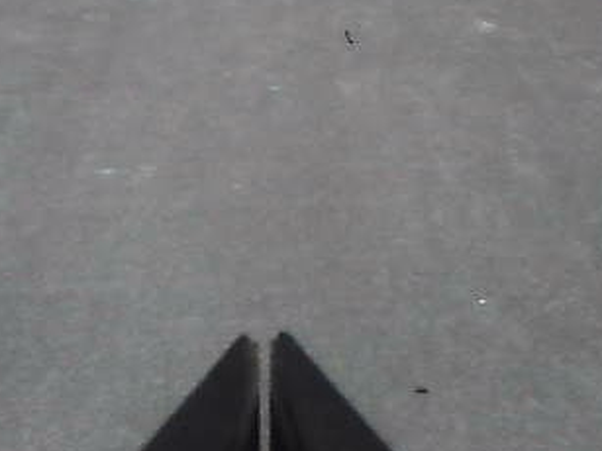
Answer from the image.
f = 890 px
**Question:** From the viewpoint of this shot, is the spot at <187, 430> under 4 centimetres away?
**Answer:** No

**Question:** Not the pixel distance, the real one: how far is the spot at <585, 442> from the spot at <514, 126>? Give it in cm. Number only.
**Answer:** 17.2

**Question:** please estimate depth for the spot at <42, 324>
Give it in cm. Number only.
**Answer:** 29.5

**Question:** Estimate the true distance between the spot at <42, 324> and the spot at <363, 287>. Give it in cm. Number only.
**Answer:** 10.9

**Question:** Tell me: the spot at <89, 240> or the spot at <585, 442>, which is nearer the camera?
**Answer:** spot at <585, 442>

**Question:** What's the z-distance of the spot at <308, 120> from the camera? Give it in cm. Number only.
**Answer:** 40.1

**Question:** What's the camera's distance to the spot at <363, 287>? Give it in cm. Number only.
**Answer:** 31.3

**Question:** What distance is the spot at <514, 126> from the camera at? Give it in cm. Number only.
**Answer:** 39.9

